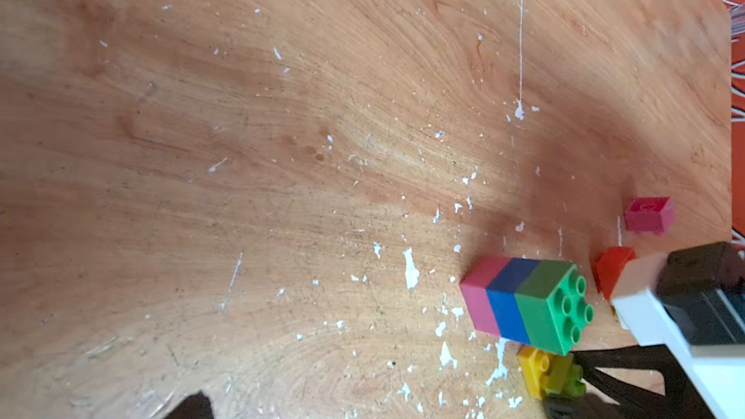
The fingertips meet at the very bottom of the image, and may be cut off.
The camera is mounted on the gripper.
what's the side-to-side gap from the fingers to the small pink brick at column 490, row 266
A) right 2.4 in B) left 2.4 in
A) right 2.4 in
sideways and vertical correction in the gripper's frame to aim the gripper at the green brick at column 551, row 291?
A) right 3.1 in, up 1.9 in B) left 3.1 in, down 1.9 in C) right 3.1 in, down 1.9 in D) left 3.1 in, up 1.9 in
C) right 3.1 in, down 1.9 in
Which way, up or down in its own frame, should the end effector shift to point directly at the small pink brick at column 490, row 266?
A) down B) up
A) down
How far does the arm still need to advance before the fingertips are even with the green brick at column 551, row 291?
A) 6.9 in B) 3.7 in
B) 3.7 in
